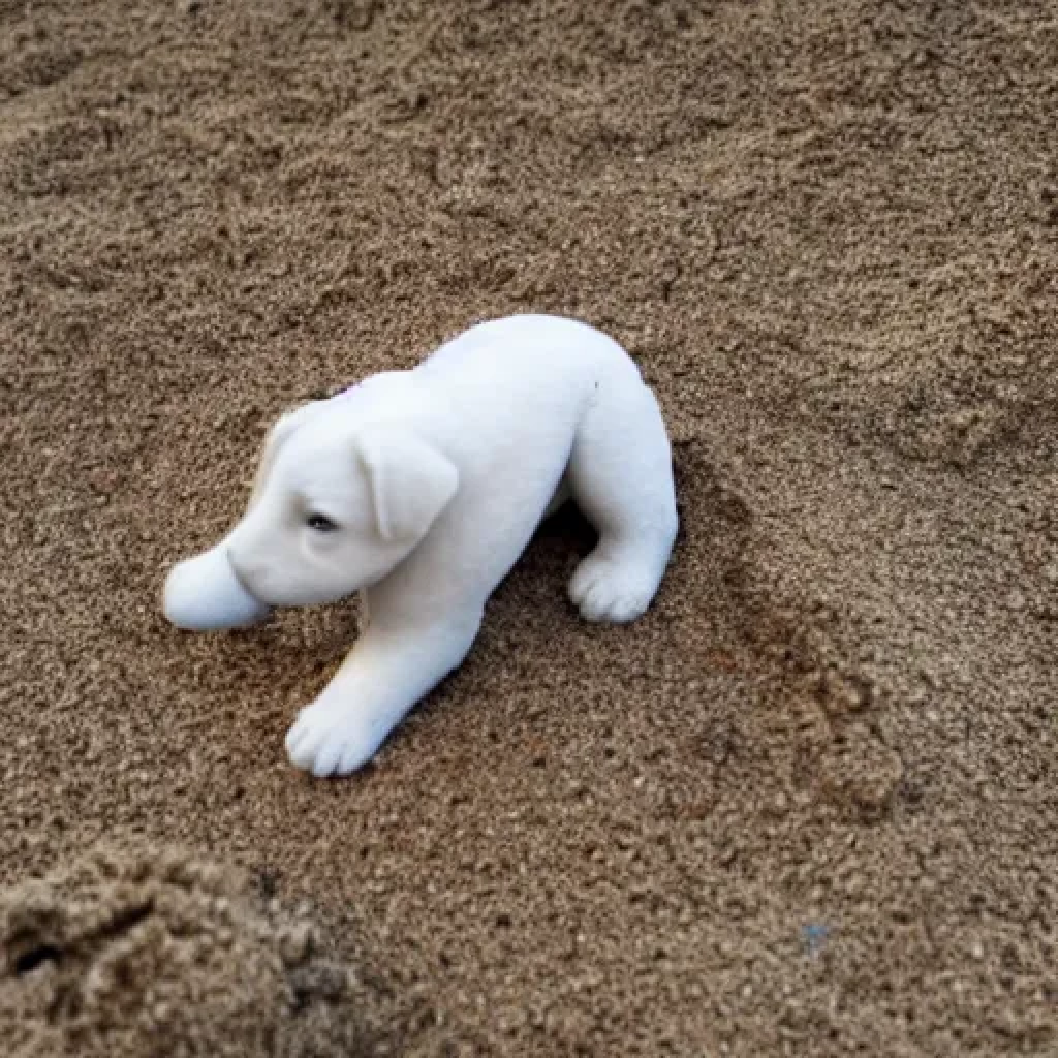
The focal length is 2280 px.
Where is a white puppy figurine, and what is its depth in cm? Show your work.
Location: (443, 511)
Endpoints: (182, 627), (645, 387)
Size in the image = √((645 - 182)² + (627 - 387)²) = 522 px
Physical size ≈ 7.5 cm
Distance from the camera = focal length × physical size / size in the image = 2280 × 7.5 / 522 = 32.8 cm
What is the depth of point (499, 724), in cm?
34.3
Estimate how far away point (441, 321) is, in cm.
39.9
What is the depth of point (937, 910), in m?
0.33
